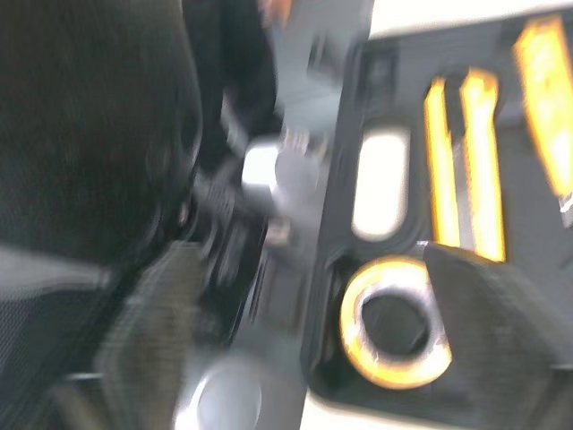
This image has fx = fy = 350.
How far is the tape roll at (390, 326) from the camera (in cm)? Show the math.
Real size: about 5.5 cm
Endpoints: (371, 262), (408, 388)
Size in the image = sqrt((408 - 371)^2 + (388 - 262)^2) = 131 px
Distance from the camera = focal length * real size / size in the image = 350 * 5.5 / 131 = 14.7 cm
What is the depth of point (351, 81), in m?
0.220
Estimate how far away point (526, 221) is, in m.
0.157
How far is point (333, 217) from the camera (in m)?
0.180
